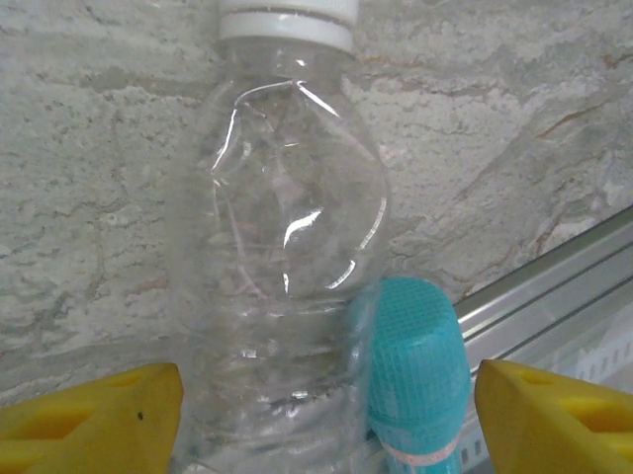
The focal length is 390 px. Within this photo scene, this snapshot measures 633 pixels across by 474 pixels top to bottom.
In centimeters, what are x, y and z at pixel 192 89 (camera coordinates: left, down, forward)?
(3.5, -4.0, 10.4)

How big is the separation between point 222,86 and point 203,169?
23mm

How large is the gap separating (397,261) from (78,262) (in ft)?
0.36

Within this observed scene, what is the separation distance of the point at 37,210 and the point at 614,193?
245 mm

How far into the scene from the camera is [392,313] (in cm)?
13.2

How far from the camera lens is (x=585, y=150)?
0.17 meters

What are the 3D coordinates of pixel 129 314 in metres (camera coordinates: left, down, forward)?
(0.061, 0.024, 0.122)

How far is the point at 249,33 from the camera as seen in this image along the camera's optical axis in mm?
83

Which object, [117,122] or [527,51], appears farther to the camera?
[527,51]

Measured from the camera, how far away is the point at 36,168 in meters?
0.10

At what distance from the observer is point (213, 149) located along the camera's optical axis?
0.11m

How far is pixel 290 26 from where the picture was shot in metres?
0.08

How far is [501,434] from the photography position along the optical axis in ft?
0.26

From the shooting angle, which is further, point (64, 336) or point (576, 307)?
point (576, 307)

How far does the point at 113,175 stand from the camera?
10.4 centimetres

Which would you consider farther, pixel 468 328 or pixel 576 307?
pixel 576 307

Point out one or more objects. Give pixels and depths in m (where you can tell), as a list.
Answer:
- clear plastic bottle (287,247)
- counter (515,118): 0.152 m

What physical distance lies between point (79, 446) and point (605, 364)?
0.32 m
